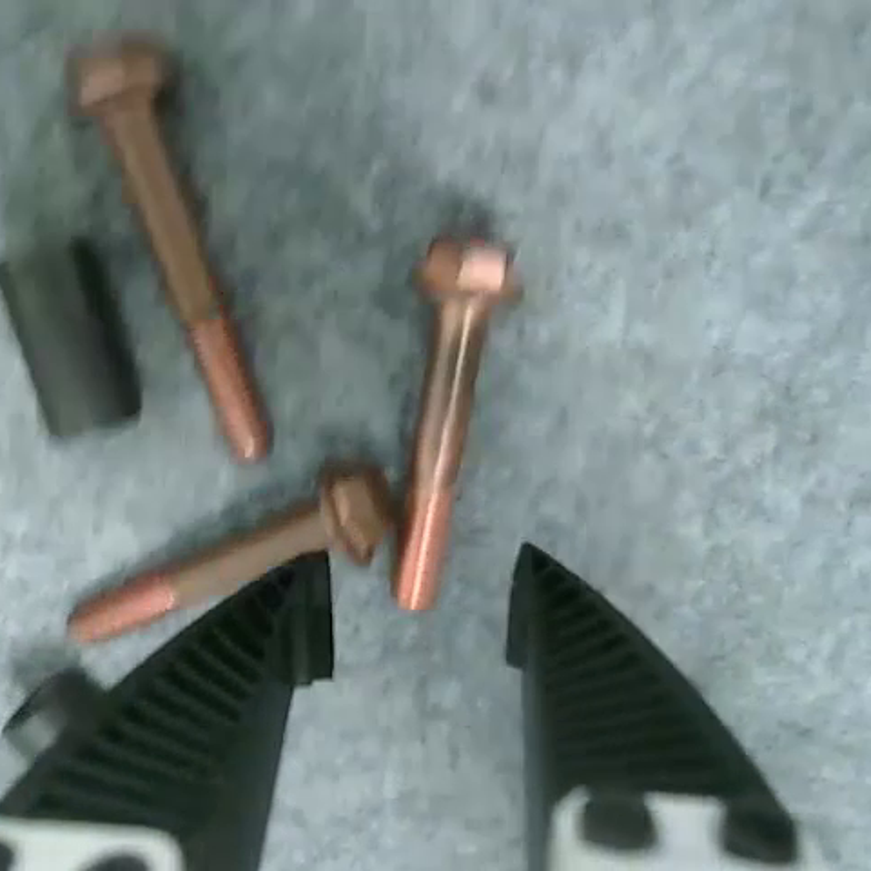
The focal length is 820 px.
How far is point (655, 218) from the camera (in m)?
0.149
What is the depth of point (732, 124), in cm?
14.4
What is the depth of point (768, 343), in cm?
15.5
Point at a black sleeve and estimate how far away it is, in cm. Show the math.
Location: (68, 334)
Edge pixels: (39, 243), (103, 427)
Apparent size = √((103 − 39)² + (427 − 243)²) = 195 px
Actual size ≈ 3.3 cm
Distance from the camera = focal length × actual size ÷ apparent size = 820 × 3.3 ÷ 195 = 13.9 cm
